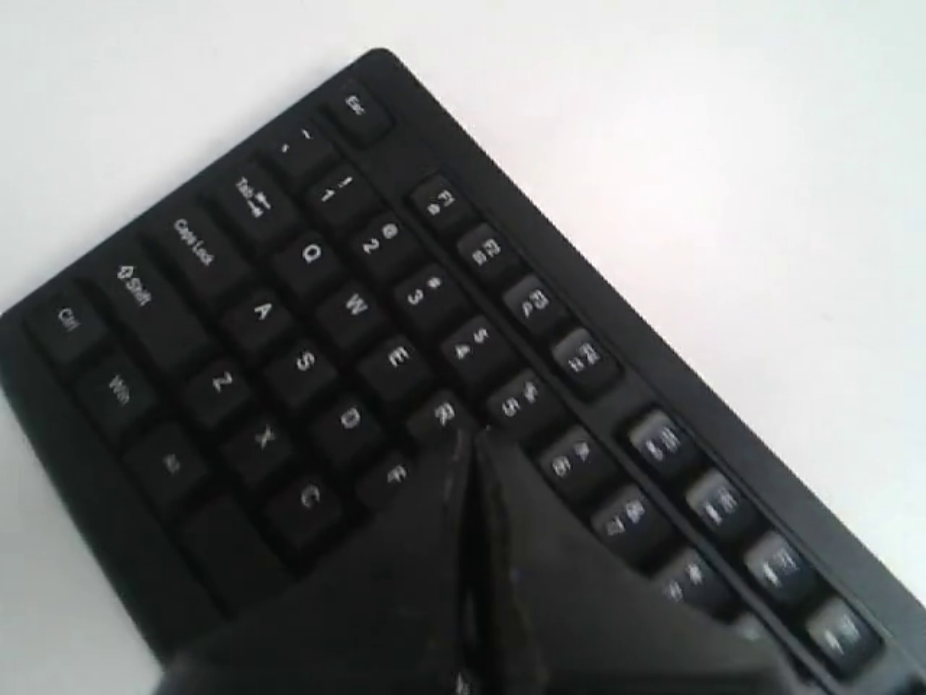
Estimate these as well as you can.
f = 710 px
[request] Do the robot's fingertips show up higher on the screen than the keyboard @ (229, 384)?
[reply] No.
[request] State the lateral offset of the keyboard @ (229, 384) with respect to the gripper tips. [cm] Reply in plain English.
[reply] Just about 5.9 cm to the left.
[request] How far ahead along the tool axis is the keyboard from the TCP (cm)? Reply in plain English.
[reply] I'd say 6.1 cm.
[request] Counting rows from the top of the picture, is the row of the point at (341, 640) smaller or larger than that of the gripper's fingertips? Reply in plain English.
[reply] The row number is larger for the point at (341, 640).
